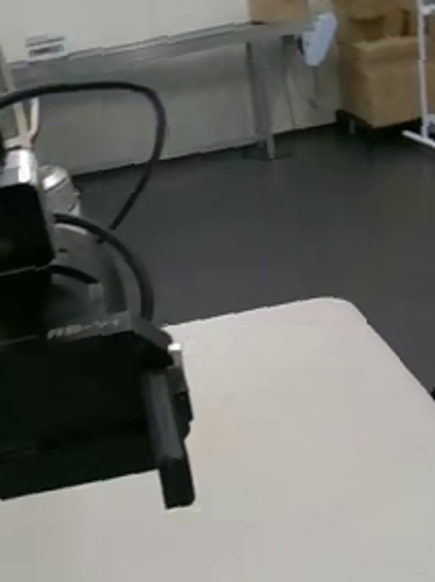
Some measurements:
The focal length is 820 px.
(1) Distance from camera to the spot at <249, 119>: does it exceed 3 m?
Solution: yes
(2) How far does the camera sit from the spot at <44, 286>? [m]
Solution: From where the picture was taken, the spot at <44, 286> is about 0.36 m away.
(3) Give me the depth of the spot at <106, 15>. [m]
Solution: The spot at <106, 15> sits 4.78 m from the camera.
(4) Give the 3D distance separating the spot at <249, 119> and the spot at <106, 15>. [m]
Solution: Measured point to point, the spot at <249, 119> and the spot at <106, 15> are 1.07 m apart.
